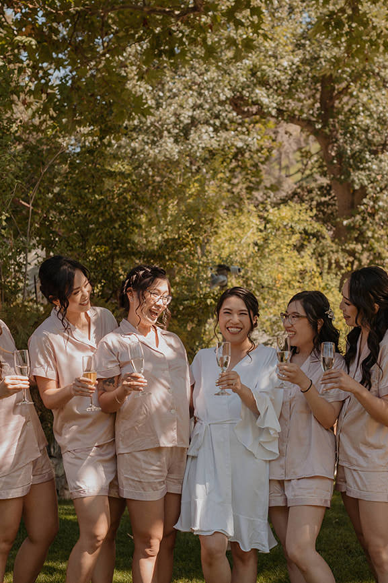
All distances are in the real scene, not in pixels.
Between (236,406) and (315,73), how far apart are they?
16895 mm

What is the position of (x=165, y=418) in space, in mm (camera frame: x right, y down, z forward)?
(-151, 683, 4429)

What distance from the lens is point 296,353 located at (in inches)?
184

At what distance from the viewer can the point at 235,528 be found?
14.3 feet

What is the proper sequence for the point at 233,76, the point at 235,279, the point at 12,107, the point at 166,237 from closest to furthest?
1. the point at 12,107
2. the point at 166,237
3. the point at 235,279
4. the point at 233,76

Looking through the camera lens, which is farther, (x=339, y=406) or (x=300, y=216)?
(x=300, y=216)

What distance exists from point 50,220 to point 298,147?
19.0 metres

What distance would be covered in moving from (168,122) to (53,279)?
14807 mm

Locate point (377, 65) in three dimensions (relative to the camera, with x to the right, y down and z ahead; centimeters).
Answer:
(445, -546, 1998)

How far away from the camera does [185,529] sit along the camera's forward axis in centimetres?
441

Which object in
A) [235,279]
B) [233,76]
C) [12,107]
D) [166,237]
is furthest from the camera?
[233,76]

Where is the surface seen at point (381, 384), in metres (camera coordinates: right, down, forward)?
(0.96, 0.47, 4.18)

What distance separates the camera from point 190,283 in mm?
12884

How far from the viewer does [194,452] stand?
445 centimetres

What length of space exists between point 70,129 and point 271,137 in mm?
10622

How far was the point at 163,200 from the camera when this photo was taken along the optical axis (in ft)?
47.7

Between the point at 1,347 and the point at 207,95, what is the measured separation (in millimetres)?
15458

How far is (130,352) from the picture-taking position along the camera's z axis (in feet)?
14.2

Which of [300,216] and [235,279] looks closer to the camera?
[235,279]

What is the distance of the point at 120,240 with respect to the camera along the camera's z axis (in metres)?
11.9

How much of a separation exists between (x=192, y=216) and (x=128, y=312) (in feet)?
31.5

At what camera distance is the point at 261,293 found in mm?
16526

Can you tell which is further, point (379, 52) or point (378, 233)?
point (378, 233)
